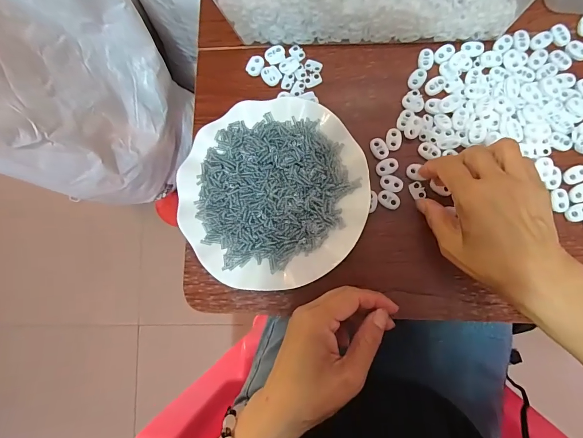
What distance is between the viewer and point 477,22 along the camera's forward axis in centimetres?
31.3

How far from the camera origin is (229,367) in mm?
569

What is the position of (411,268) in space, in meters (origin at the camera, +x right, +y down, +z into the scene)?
(0.119, 0.049, 0.323)

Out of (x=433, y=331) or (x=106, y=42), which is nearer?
(x=433, y=331)

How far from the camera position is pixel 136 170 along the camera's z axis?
658mm

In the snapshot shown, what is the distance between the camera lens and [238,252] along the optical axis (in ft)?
1.079

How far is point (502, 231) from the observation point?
0.753ft

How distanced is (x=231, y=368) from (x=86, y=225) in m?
0.832

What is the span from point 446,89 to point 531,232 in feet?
0.562

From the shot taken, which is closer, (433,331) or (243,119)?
(243,119)

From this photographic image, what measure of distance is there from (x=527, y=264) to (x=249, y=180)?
0.806 ft

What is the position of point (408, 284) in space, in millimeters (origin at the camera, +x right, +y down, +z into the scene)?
(117, 65, 324)

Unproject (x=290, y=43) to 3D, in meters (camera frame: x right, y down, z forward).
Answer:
(-0.001, -0.191, 0.362)

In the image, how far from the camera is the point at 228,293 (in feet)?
1.129

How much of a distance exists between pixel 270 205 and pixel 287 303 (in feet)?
0.324

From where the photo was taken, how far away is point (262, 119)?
1.124ft

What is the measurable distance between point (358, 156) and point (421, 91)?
3.97 inches

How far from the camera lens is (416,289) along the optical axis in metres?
0.323

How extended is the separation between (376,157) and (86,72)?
54.1cm

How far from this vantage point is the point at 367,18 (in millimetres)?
307

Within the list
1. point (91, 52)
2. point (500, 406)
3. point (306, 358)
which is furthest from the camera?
point (91, 52)

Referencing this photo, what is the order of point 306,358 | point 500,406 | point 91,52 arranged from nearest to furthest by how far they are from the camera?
point 306,358
point 500,406
point 91,52

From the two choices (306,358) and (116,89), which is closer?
(306,358)
